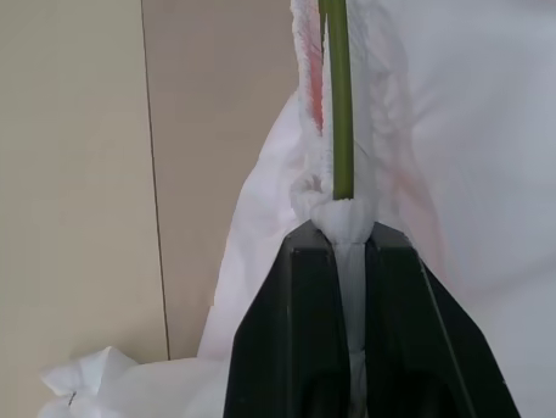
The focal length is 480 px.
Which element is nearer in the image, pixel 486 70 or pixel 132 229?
pixel 486 70

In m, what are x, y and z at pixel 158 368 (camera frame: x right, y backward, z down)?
(-0.062, -0.253, 0.084)

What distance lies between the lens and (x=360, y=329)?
77 millimetres

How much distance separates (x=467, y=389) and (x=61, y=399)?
0.27 meters

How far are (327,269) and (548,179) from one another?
0.613 ft

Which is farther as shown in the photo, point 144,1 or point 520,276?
point 144,1

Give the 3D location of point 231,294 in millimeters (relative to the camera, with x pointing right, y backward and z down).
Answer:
(-24, -248, 44)

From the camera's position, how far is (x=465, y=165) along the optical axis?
229mm

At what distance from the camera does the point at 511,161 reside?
22.2 centimetres

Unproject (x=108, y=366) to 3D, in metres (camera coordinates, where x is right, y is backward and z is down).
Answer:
(-0.093, -0.265, 0.087)

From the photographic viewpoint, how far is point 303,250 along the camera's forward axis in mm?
74

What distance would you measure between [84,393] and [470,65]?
0.885ft

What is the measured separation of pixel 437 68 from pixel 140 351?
0.751 ft

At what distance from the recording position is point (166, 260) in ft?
0.98

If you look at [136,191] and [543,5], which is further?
[136,191]

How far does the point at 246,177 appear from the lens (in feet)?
0.95

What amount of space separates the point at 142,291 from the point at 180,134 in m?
0.11

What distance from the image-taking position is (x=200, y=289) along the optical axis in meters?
0.28

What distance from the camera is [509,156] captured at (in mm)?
223

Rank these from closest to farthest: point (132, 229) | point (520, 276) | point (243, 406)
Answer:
point (243, 406)
point (520, 276)
point (132, 229)

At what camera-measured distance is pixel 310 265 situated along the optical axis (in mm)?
72

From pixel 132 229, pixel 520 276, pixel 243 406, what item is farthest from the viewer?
pixel 132 229
